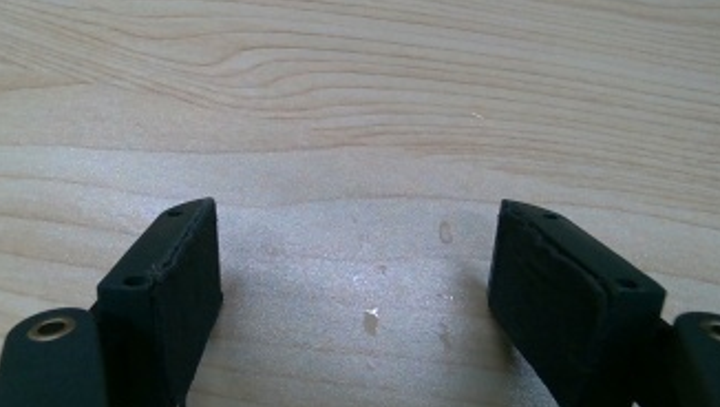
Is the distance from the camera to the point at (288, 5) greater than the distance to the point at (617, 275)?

yes

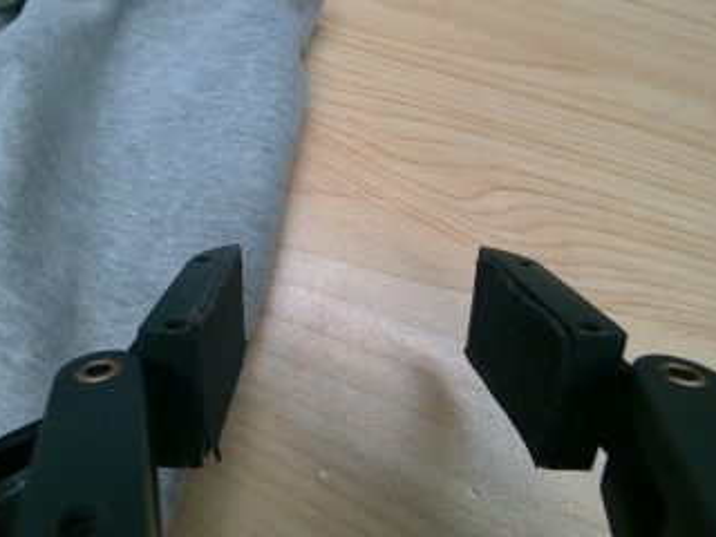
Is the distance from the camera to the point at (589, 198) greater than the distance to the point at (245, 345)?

yes

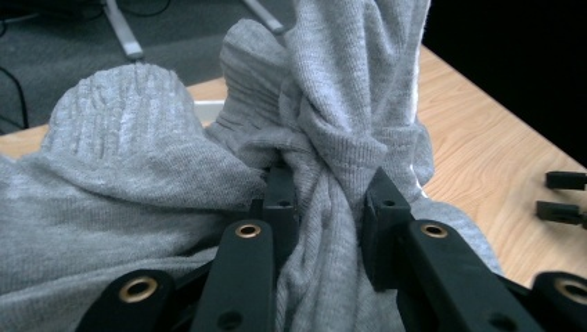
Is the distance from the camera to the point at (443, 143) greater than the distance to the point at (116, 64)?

no

